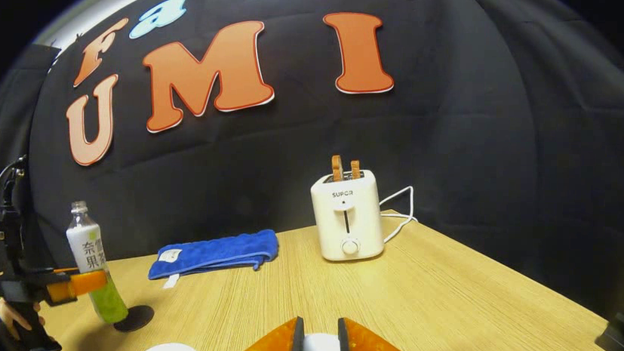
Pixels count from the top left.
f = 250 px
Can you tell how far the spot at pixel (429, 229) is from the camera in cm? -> 47.9 cm
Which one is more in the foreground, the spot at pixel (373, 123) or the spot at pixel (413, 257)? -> the spot at pixel (413, 257)
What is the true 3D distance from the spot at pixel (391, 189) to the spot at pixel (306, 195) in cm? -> 24.1 cm
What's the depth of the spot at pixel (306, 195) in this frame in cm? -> 64.3 cm
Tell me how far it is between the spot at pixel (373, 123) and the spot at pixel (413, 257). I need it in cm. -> 40.4 cm
